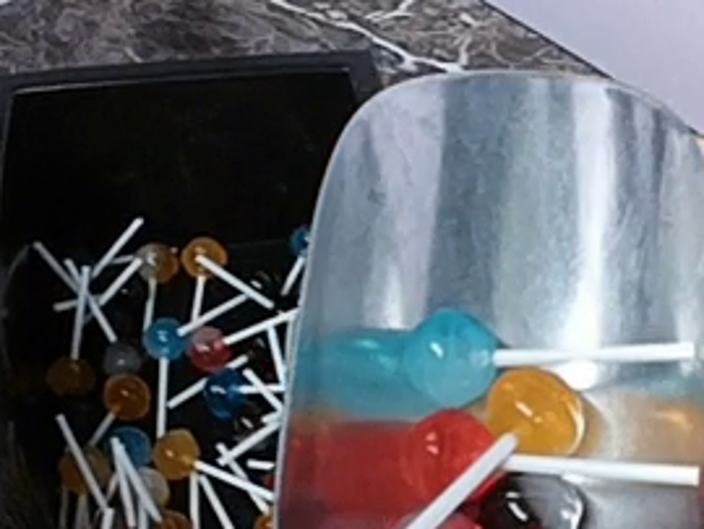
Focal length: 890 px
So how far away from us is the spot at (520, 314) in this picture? 14 centimeters
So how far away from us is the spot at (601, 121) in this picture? 14 centimeters
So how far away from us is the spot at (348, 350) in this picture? 13 centimeters
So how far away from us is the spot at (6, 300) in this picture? 22 centimeters
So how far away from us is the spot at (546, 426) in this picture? 13 centimeters
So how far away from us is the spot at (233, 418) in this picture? 27 centimeters
